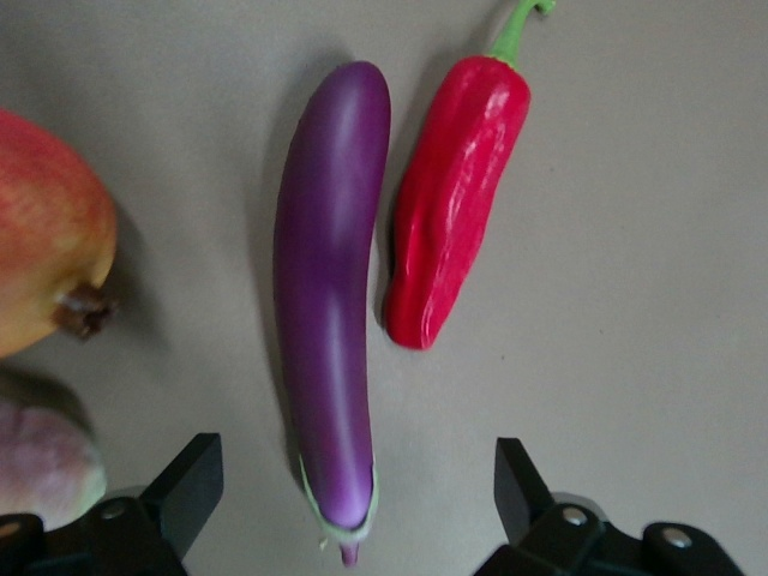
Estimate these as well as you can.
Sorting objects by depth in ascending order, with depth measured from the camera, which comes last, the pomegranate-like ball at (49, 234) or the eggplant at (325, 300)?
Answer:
the eggplant
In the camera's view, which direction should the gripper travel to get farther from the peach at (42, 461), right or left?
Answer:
right
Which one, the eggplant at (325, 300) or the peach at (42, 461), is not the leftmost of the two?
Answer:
the eggplant
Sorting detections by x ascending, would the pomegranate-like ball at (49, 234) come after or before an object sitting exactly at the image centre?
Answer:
before
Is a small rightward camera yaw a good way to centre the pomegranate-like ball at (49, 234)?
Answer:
no
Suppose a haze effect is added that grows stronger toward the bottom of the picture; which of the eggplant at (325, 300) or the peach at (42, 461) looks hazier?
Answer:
the peach
